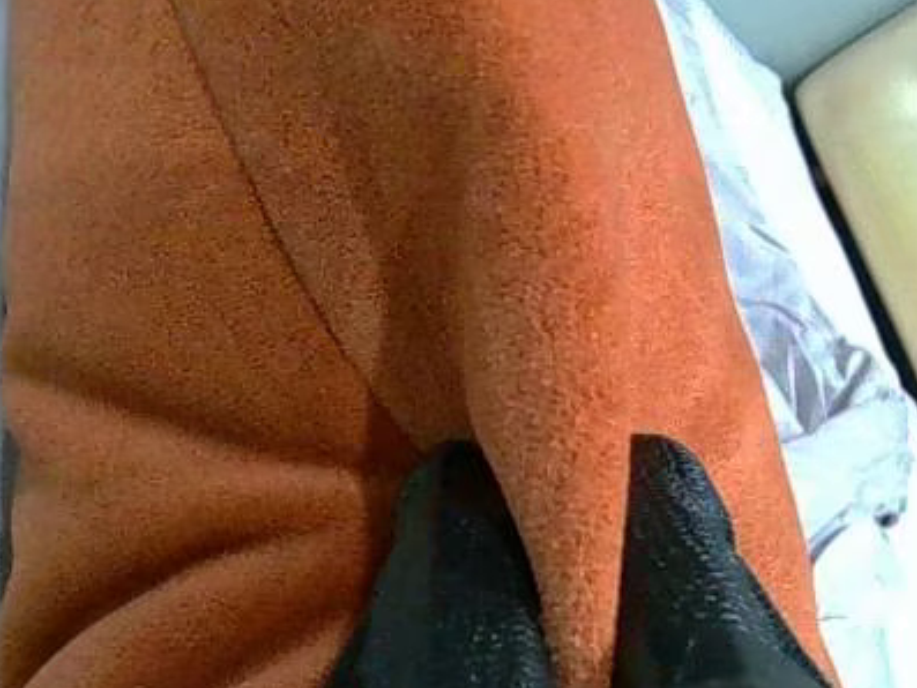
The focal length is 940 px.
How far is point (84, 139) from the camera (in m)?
0.12
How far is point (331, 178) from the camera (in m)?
0.10
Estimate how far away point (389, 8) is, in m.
0.09
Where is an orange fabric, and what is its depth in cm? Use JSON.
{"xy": [359, 204], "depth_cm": 9.9}
